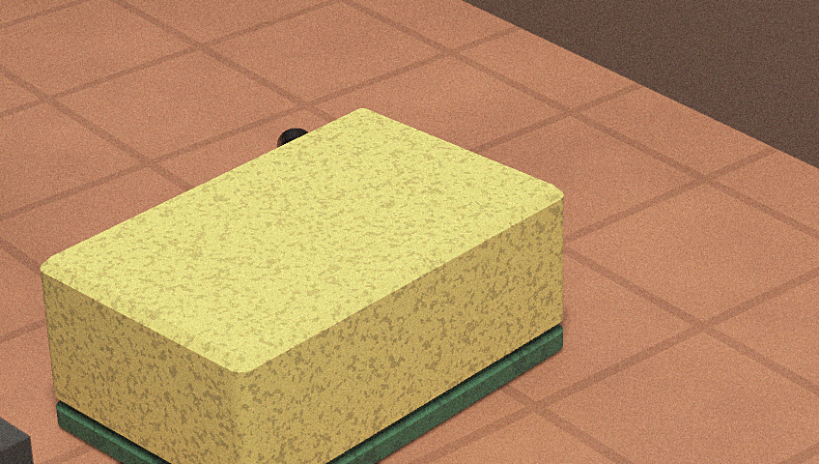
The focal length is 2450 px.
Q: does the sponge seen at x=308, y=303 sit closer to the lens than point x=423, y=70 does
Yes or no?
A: Yes.
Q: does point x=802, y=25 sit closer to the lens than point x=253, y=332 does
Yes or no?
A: No.
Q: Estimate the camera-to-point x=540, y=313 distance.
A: 0.525 m.
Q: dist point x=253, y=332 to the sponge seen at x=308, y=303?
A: 0.015 m.
